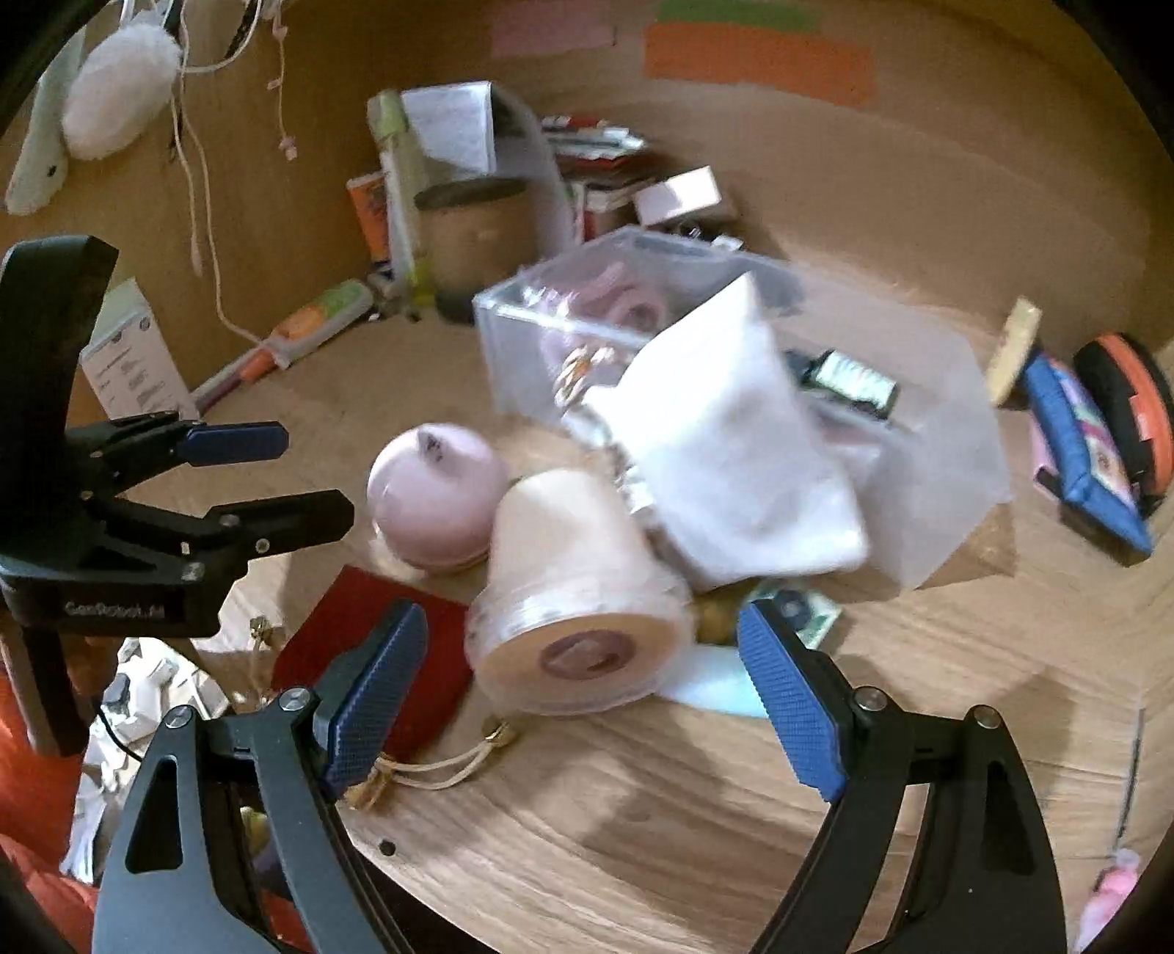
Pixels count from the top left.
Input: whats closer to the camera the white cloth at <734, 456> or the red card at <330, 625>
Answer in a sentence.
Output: Between the white cloth at <734, 456> and the red card at <330, 625>, the lens is nearest to the white cloth.
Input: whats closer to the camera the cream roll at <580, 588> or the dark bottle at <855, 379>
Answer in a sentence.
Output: Between the cream roll at <580, 588> and the dark bottle at <855, 379>, the lens is nearest to the cream roll.
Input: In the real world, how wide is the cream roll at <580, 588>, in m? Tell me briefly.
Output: The cream roll at <580, 588> is approximately 0.06 meters in width.
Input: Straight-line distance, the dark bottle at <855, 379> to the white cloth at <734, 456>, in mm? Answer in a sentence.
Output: The straight-line distance between the dark bottle at <855, 379> and the white cloth at <734, 456> is 137 millimeters.
